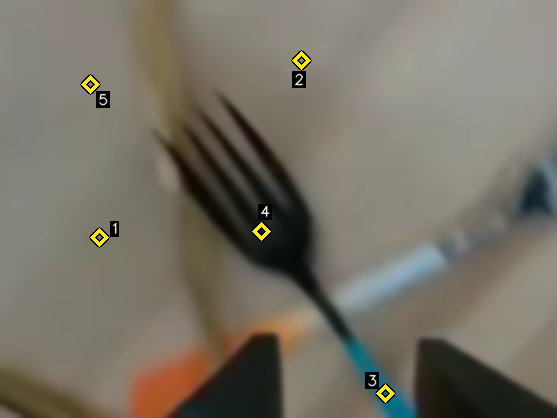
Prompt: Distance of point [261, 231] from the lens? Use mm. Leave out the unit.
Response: 182

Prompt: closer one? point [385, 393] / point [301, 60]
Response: point [301, 60]

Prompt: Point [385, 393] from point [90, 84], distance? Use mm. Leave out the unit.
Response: 118

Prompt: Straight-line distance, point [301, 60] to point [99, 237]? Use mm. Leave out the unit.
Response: 68

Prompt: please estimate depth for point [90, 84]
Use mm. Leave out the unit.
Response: 168

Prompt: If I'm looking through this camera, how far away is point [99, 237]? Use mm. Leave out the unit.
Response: 178

